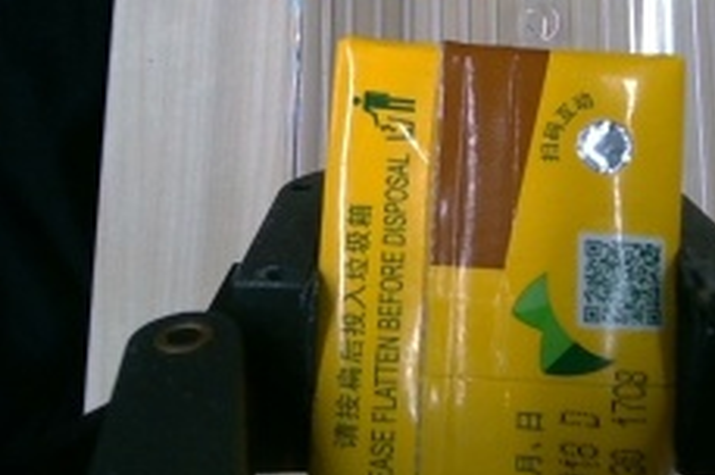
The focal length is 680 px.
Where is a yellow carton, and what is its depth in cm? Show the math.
Position in the image: (504, 210)
Endpoints: (322, 290), (671, 303)
Size in the image = sqrt((671 - 322)^2 + (303 - 290)^2) = 349 px
Actual size ≈ 3.9 cm
Distance = focal length * actual size / size in the image = 680 * 3.9 / 349 = 7.6 cm
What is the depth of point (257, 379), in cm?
7.5
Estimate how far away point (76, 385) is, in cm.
30.4
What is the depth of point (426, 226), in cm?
7.6
